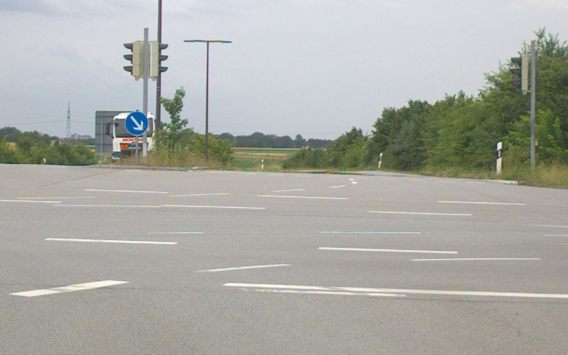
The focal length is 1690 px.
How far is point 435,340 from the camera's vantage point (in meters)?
11.4

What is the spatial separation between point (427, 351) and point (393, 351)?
0.22 meters

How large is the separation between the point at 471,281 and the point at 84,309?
421cm

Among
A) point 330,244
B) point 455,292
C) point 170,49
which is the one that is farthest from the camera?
point 170,49

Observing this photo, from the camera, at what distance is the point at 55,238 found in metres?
18.0

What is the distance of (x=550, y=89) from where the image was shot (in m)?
43.9

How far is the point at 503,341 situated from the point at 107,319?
9.07 ft

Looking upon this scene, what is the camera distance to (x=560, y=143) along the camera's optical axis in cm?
4839

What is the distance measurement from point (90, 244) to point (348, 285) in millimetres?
4131

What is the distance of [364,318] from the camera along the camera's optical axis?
491 inches

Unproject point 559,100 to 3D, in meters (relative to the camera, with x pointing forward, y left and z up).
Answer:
(50.24, -8.21, 2.27)

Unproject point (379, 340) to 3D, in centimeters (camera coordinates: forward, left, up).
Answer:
(1130, -64, -108)

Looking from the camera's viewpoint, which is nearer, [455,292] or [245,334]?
[245,334]

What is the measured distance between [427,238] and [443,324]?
7.34m

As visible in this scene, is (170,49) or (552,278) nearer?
(552,278)

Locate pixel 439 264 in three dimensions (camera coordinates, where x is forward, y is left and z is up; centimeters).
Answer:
(1671, -154, -86)

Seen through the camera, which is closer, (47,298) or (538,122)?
(47,298)

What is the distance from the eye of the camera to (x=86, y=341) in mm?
10699

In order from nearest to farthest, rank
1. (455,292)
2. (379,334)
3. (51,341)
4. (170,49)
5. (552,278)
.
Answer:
(51,341), (379,334), (455,292), (552,278), (170,49)

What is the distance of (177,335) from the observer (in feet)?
36.7

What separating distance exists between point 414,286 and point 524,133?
40.2m

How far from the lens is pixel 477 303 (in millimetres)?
13564

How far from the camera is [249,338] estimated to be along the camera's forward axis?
11285mm
